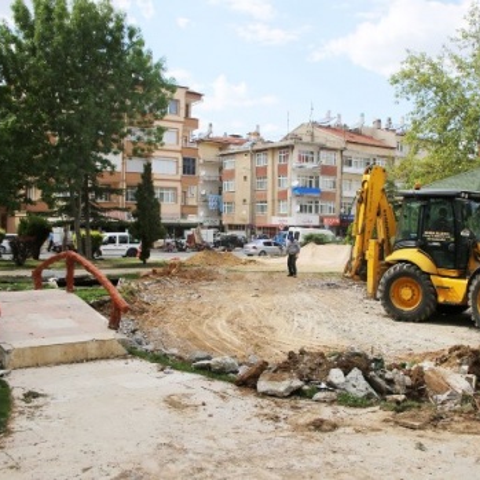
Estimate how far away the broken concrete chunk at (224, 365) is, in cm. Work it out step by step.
Edges: (210, 364), (238, 364)
Physical size ~ 35.3 cm
Size in pixels = 238 - 210 = 28 px
Focal length ~ 660 px
Distance from the camera = focal length * physical size / size in pixels = 660 * 35.3 / 28 = 832.1 cm
